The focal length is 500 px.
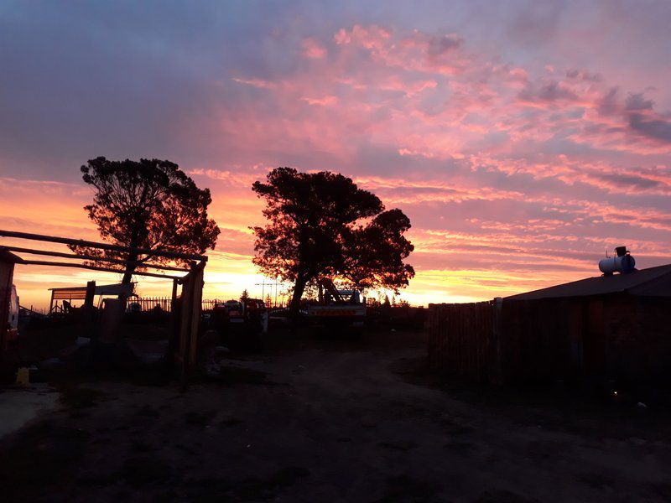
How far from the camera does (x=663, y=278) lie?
45.4ft

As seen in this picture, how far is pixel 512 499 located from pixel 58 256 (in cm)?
1085

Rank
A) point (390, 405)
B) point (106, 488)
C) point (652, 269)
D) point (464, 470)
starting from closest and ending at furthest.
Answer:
point (106, 488) → point (464, 470) → point (390, 405) → point (652, 269)

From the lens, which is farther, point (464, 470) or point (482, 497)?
point (464, 470)

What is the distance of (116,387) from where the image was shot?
39.6 feet

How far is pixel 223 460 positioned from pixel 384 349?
19.0m

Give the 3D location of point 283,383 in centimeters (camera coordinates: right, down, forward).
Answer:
(-148, 374, 1426)

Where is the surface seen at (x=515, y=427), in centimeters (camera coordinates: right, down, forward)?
(350, 342, 980)

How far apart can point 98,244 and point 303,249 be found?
25.1 meters

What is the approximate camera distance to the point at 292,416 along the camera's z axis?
1005 cm

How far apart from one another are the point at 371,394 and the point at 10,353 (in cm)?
893

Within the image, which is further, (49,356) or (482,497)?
(49,356)

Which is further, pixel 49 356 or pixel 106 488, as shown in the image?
pixel 49 356

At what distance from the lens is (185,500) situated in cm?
549

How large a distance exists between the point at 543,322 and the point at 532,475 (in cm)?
885

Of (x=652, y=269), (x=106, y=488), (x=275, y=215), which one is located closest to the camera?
(x=106, y=488)

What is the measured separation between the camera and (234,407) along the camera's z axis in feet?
34.8

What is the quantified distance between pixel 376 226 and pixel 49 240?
1129 inches

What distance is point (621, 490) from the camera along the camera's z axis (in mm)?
6230

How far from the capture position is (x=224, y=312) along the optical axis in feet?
81.5

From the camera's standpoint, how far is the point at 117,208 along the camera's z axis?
1380 inches

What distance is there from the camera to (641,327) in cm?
1333

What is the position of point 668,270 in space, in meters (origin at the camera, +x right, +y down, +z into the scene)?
(9.95, 0.56, 15.06)
